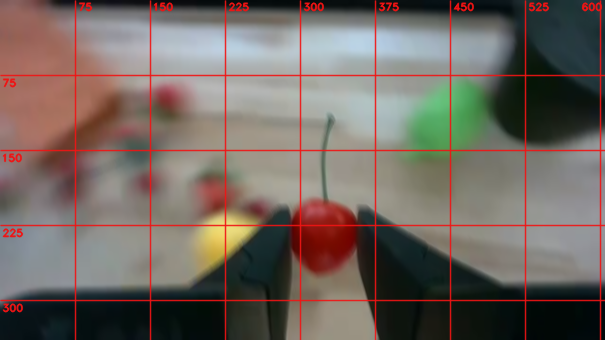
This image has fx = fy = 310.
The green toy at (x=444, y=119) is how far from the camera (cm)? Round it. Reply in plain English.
The camera is separated from the green toy at (x=444, y=119) by 22 cm.
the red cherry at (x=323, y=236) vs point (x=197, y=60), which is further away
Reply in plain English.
Between the red cherry at (x=323, y=236) and point (x=197, y=60), the one lying at greater depth is point (x=197, y=60).
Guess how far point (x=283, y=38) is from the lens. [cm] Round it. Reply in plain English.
In camera coordinates, point (x=283, y=38) has a depth of 32 cm.
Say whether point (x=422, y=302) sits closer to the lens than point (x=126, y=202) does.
yes
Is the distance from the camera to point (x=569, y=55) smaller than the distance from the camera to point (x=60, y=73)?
yes
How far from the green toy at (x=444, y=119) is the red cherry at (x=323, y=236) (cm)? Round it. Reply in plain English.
The estimated distance from the green toy at (x=444, y=119) to the red cherry at (x=323, y=236) is 17 cm.
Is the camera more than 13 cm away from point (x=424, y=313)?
no
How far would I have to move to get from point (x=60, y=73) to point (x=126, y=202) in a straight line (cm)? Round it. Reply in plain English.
The vector from point (x=60, y=73) to point (x=126, y=202) has a length of 18 cm.
